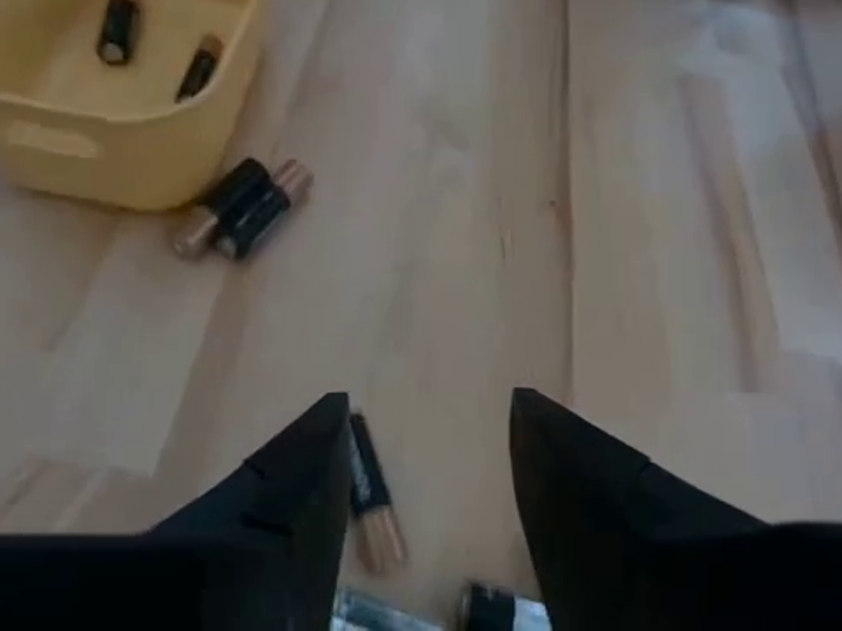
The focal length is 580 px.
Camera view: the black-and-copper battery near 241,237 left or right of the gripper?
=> Left, as far as I can tell.
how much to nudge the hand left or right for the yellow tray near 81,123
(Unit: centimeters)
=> Maybe 9.9 cm to the left.
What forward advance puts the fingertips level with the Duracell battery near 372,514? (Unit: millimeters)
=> Around 46 mm forward.
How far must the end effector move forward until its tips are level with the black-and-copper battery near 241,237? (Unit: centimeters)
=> Roughly 11.6 cm.
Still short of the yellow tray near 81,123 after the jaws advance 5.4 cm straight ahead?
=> Yes
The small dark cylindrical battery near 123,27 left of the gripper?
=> Yes
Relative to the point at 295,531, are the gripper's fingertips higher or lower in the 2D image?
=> In the 2D image, the gripper's fingertips appear higher than the point at 295,531.
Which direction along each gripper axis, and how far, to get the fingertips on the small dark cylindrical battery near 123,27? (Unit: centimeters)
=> Shift 12.2 cm to the left, 9.0 cm up and 19.7 cm forward.
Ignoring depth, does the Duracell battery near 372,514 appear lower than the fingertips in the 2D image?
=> Yes.
